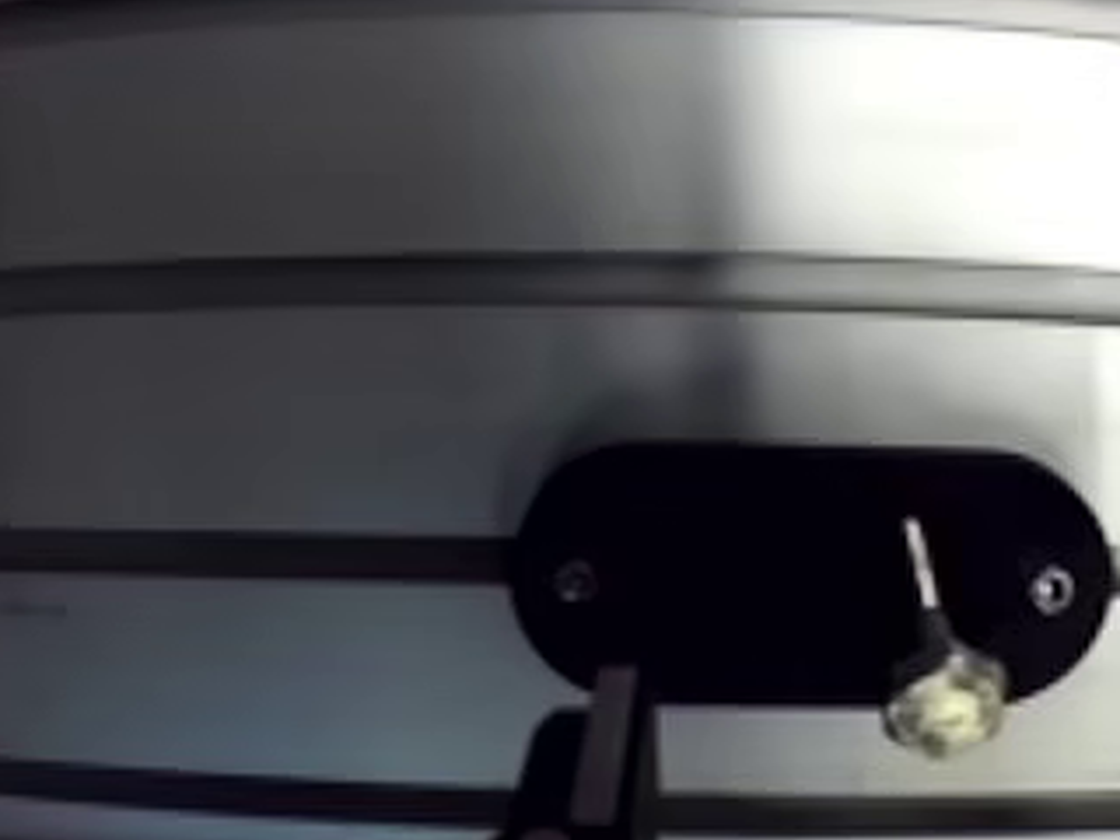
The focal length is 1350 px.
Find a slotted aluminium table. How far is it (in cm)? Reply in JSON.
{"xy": [320, 365], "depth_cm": 22.4}
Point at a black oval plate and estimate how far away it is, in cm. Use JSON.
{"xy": [740, 575], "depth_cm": 22.5}
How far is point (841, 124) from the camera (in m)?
0.214
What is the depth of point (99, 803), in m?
0.251
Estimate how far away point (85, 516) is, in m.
0.230
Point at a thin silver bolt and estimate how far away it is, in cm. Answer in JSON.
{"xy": [939, 652], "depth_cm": 19.4}
